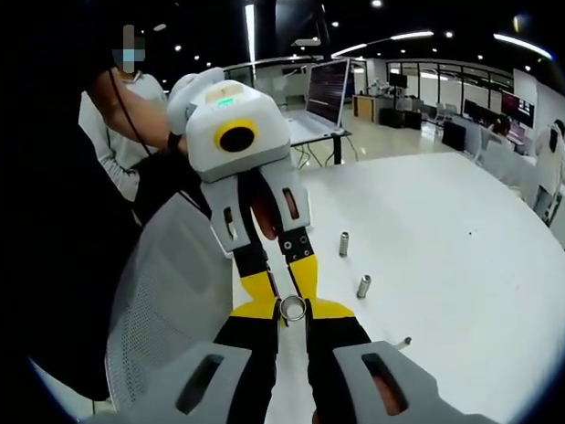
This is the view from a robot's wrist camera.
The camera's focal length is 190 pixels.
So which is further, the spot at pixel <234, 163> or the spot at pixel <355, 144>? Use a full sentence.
Seen from the camera, of the spot at pixel <234, 163> and the spot at pixel <355, 144> the further one is the spot at pixel <355, 144>.

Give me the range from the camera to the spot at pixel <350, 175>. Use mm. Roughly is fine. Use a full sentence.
In camera coordinates, the spot at pixel <350, 175> has a depth of 619 mm.

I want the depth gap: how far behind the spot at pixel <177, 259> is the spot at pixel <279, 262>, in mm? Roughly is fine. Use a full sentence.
From the camera, the spot at pixel <279, 262> is more distant than the spot at pixel <177, 259> by 67 mm.

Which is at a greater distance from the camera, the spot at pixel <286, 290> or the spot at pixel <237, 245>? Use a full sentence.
From the camera's viewpoint, the farther of the spot at pixel <286, 290> and the spot at pixel <237, 245> is the spot at pixel <286, 290>.

